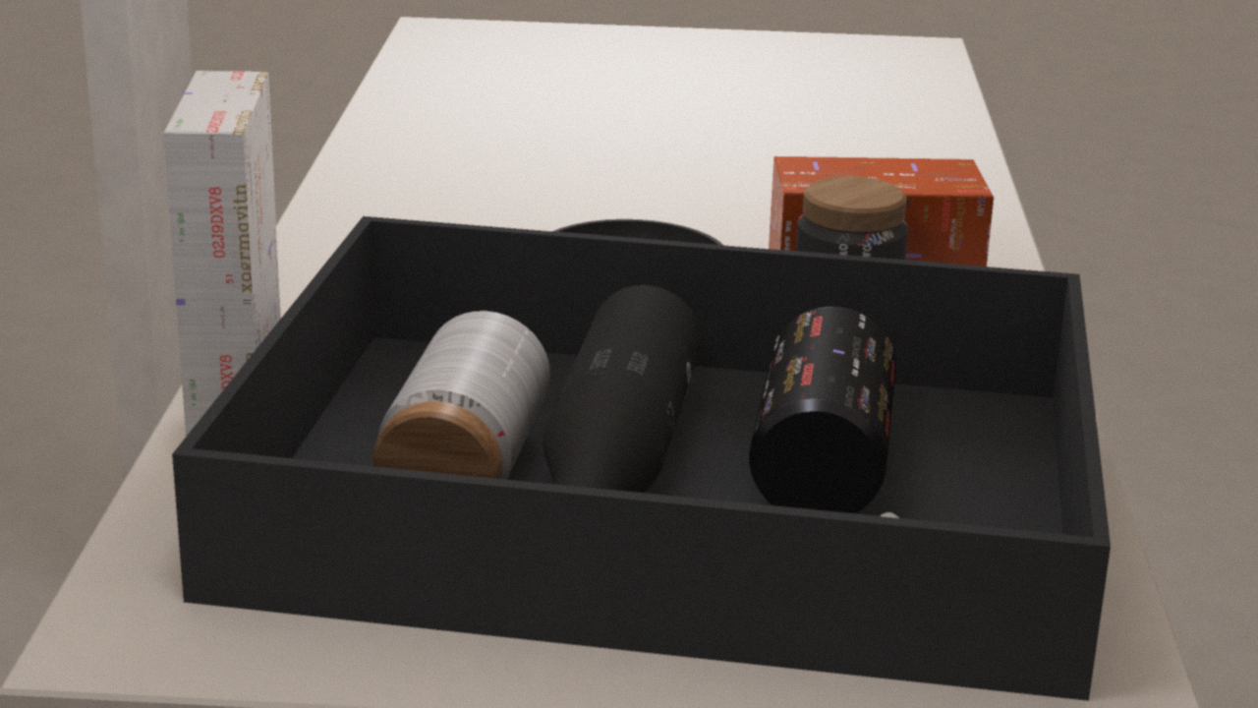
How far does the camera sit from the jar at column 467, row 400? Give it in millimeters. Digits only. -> 957
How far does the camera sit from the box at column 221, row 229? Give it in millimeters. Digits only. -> 960
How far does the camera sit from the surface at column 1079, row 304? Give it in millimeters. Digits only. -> 1057
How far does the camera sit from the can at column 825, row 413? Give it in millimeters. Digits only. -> 957
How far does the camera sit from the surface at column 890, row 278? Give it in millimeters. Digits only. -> 1107
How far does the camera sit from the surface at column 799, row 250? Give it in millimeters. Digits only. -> 1155
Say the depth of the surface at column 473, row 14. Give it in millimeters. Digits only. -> 4988
